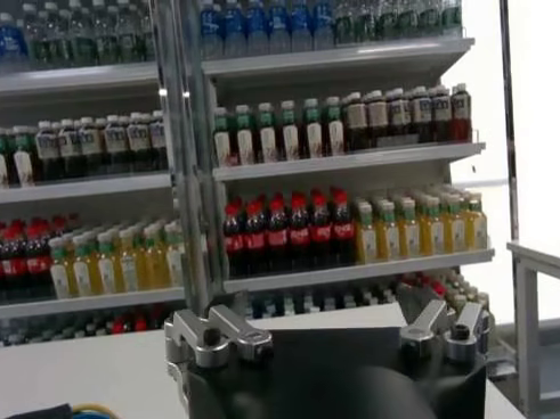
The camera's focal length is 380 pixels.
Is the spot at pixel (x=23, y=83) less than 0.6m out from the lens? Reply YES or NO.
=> NO
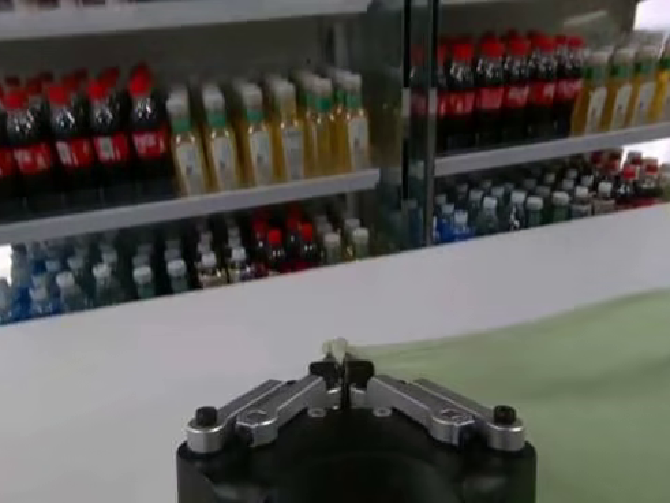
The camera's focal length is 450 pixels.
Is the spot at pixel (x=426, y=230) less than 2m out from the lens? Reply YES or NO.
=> YES
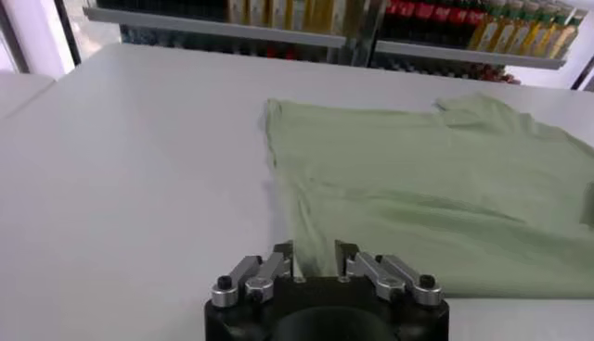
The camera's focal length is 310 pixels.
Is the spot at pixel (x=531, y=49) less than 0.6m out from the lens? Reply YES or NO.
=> NO
